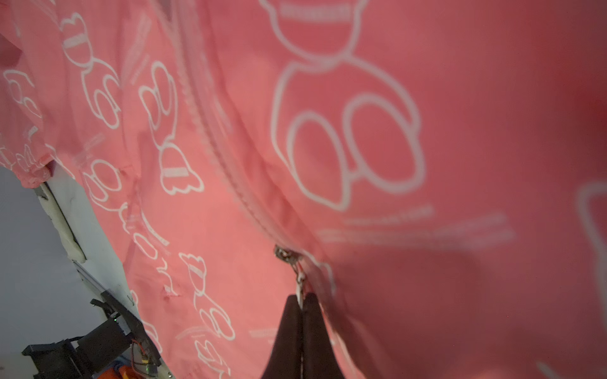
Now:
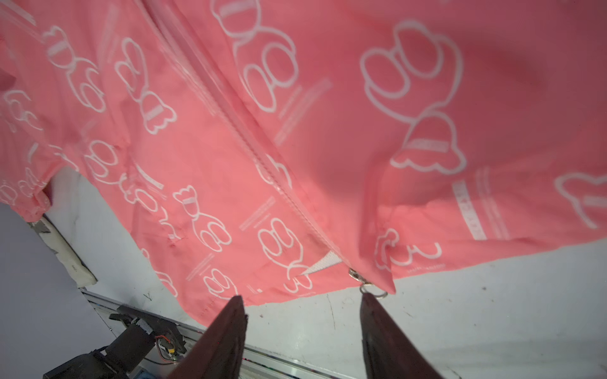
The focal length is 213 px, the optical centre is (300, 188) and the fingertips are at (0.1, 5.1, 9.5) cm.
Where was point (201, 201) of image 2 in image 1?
[209, 283]
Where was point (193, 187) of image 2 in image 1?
[204, 262]
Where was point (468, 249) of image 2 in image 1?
out of view
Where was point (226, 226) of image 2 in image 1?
[232, 322]
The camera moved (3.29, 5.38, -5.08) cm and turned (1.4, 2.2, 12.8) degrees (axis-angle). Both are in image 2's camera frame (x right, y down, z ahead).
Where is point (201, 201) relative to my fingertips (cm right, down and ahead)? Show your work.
Same point in image 1: (209, 283)
Lens distortion: small
With the camera's turn undone = (209, 283) rotated by (-1.4, -2.2, -12.8) degrees = (223, 310)
Parallax in y = 310 - 201 = 109 px
Pixels from centre = 310 - 188 = 122 px
Depth = (focal length × move down - pixels from centre × move ahead) / parallax = (213 × 5.38 - 122 × (-5.08)) / 109 = (1145.94 - (-619.76)) / 109 = 1765.7 / 109 = 16.2 cm
Right of the camera = (x - centre x) × depth / focal length = (201 - 300) × 16.2 / 213 = -7.5 cm
Down from the camera = (y - centre y) × depth / focal length = (201 - 188) × 16.2 / 213 = 1.0 cm
From the fingertips = (right, down, depth) - fingertips = (-7.5, 1.0, 16.2) - (0.1, 5.1, 9.5) = (-7.6, -4.1, 6.7) cm
Would closing now pinch that exact spot? no
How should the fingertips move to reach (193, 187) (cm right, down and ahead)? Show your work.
Same point in image 1: (204, 262)
Lens distortion: small
With the camera's turn undone = (204, 262) rotated by (-1.4, -2.2, -12.8) degrees = (213, 290)
Parallax in y = 290 - 187 = 103 px
Pixels from centre = 290 - 188 = 102 px
Depth = (focal length × move down - pixels from centre × move ahead) / parallax = (213 × 5.38 - 102 × (-5.08)) / 103 = (1145.94 - (-518.16)) / 103 = 1664.1 / 103 = 16.2 cm
Right of the camera = (x - centre x) × depth / focal length = (193 - 300) × 16.2 / 213 = -8.1 cm
Down from the camera = (y - centre y) × depth / focal length = (187 - 188) × 16.2 / 213 = -0.1 cm
From the fingertips = (right, down, depth) - fingertips = (-8.1, -0.1, 16.2) - (0.1, 5.1, 9.5) = (-8.2, -5.2, 6.7) cm
Would closing now pinch that exact spot? no
